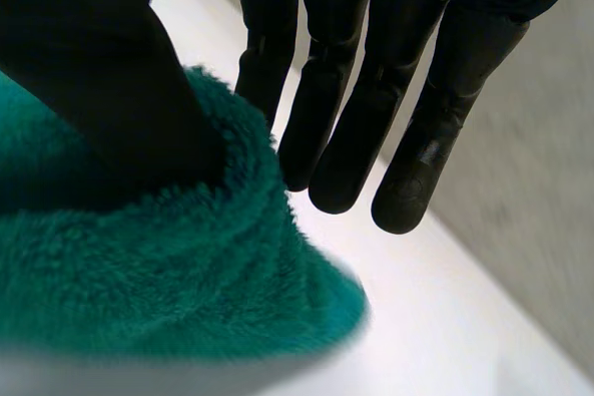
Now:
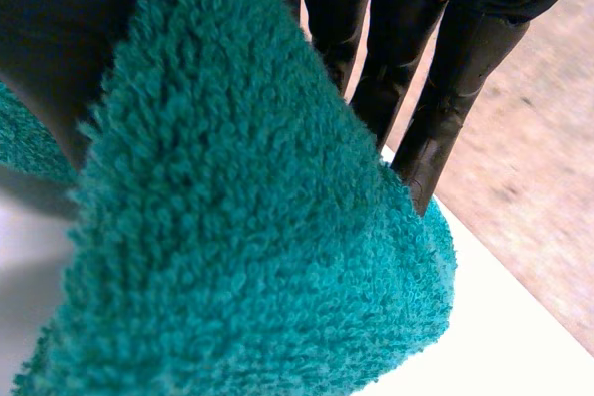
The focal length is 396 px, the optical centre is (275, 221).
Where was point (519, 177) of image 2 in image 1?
[510, 200]
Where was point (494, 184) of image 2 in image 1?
[487, 205]
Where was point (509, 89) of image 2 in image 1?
[502, 119]
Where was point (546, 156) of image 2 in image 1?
[535, 182]
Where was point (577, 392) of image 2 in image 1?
out of view
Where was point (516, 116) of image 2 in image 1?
[508, 144]
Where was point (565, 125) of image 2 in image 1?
[552, 154]
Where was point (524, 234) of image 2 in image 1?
[514, 252]
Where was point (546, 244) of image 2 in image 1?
[534, 262]
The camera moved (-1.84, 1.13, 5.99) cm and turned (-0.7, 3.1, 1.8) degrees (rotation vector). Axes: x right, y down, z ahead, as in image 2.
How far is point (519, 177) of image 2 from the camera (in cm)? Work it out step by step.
Match in image 1: (510, 200)
Lens distortion: small
With the camera's turn undone = (510, 200) rotated by (0.7, -3.1, -1.8) degrees = (481, 189)
Parallax in x = 481 - 519 = -38 px
Pixels from centre = 481 - 275 = 206 px
Depth = (focal length × move right - pixels from centre × move ahead) / parallax = (396 × (-1.84) - 206 × 5.99) / (-38) = (-728.64 - 1233.94) / (-38) = -1962.58 / (-38) = 51.6 cm
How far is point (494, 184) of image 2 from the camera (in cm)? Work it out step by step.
Match in image 1: (487, 205)
Lens distortion: small
With the camera's turn undone = (487, 205) rotated by (0.7, -3.1, -1.8) degrees = (460, 194)
Parallax in x = 460 - 494 = -34 px
Pixels from centre = 460 - 275 = 185 px
Depth = (focal length × move right - pixels from centre × move ahead) / parallax = (396 × (-1.84) - 185 × 5.99) / (-34) = (-728.64 - 1108.15) / (-34) = -1836.79 / (-34) = 54.0 cm
